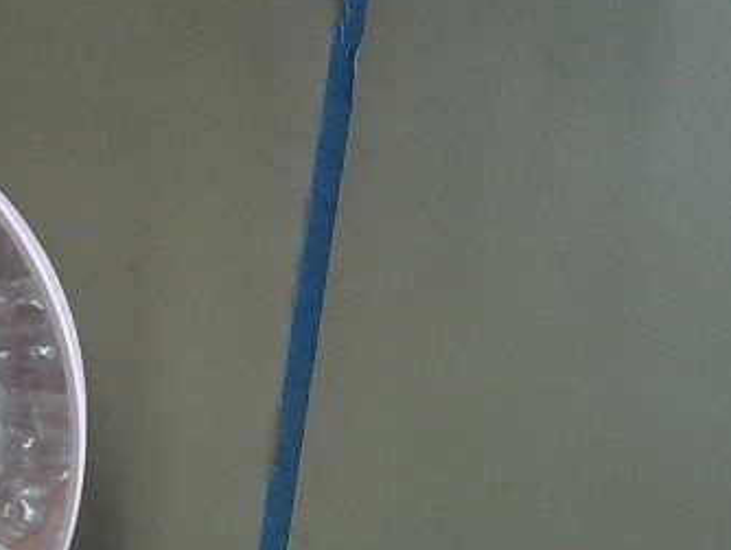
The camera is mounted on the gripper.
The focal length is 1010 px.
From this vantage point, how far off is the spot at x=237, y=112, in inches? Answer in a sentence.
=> I'd say 13.7 inches.
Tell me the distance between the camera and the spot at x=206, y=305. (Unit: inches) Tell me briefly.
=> Estimated at 13.9 inches.
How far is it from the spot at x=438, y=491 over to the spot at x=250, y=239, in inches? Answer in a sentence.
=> That's roughly 4.4 inches.
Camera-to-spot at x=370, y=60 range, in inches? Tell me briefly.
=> About 13.7 inches from the camera.
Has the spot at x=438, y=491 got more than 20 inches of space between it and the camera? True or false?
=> False.
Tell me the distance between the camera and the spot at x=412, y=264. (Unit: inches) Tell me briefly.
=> Maybe 14.0 inches.
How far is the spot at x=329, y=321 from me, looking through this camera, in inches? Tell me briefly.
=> Somewhere near 14.0 inches.
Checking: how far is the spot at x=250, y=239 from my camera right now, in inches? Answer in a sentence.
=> Its depth is about 13.9 inches.
